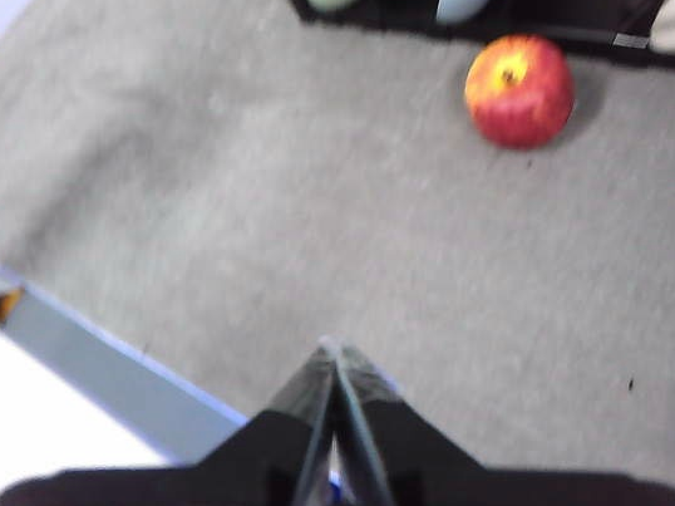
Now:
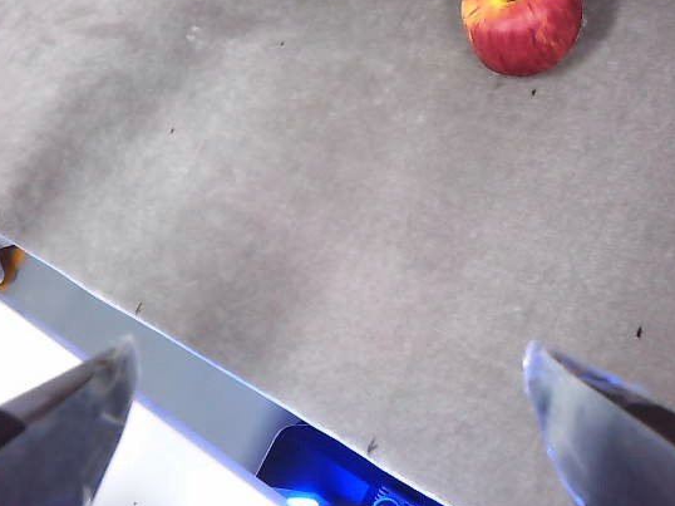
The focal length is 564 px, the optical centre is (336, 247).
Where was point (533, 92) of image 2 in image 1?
[530, 164]
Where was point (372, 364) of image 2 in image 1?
hidden
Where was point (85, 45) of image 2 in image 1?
[110, 106]
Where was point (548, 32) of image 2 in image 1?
[544, 112]
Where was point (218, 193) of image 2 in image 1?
[231, 244]
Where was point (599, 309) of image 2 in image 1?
[593, 362]
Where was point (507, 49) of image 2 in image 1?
[506, 125]
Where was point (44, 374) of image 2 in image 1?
[43, 415]
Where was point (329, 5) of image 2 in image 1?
[343, 81]
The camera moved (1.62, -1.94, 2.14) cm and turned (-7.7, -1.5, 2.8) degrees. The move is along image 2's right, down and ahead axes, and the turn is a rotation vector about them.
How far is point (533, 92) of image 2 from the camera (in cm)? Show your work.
Match in image 1: (530, 164)
Lens distortion: small
Without the rotation = (530, 164) rotated by (7.7, 1.5, -2.8) degrees = (547, 73)
Parallax in y = 73 − 92 = -19 px
Pixels from centre = 73 − 247 = -174 px
Depth = (focal length × move down − pixels from centre × move ahead) / parallax = (564 × (-1.94) − (-174) × 2.14) / (-19) = (-1094.16 − (-372.36)) / (-19) = -721.8 / (-19) = 38.0 cm
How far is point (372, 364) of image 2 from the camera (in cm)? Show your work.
Match in image 1: hidden, so can't triangulate
Depth ≈ 35.9 cm
